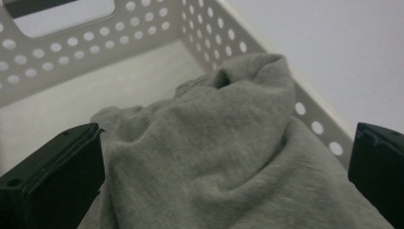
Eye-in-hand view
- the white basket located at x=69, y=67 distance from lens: 248 mm
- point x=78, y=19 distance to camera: 310 mm
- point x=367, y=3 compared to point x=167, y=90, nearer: point x=167, y=90
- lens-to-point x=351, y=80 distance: 258 mm
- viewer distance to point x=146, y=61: 270 mm
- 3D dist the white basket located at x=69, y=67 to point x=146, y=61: 73 mm
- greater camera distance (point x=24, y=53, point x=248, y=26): point x=24, y=53
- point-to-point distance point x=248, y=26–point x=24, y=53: 187 mm
